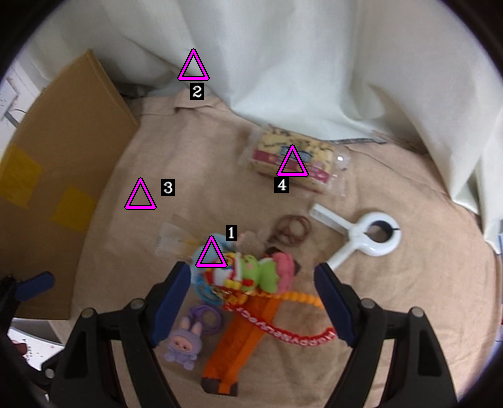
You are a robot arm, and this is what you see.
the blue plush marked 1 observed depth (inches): 6
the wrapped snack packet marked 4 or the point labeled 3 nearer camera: wrapped snack packet marked 4
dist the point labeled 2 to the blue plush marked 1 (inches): 7
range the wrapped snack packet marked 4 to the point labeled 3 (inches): 6
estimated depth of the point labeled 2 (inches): 6
